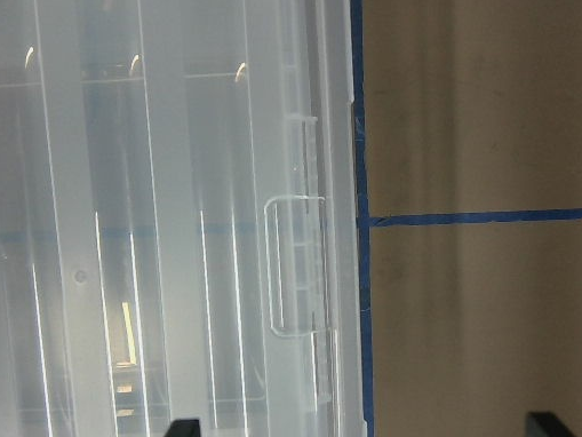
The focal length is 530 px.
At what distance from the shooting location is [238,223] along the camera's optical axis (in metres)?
0.502

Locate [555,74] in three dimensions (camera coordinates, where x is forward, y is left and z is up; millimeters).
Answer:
(481, -243, 132)

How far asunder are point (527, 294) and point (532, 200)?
0.090 metres

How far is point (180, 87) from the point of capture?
0.494 m

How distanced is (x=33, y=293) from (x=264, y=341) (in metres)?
0.223

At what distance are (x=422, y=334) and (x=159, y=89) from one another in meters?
0.336

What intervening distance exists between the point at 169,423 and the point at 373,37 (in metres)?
0.413

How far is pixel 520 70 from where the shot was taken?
0.482m

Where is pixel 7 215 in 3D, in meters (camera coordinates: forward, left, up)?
(0.510, 0.263, 0.002)

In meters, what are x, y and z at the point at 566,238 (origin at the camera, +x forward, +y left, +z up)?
(0.492, -0.262, -0.019)

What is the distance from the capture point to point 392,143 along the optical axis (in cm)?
49.2

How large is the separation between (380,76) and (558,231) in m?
0.224

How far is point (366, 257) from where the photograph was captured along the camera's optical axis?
0.501m

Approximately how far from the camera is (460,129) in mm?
489

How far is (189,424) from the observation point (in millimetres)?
139

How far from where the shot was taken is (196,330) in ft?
1.675

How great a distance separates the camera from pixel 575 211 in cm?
49.0

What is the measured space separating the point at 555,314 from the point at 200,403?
354 millimetres
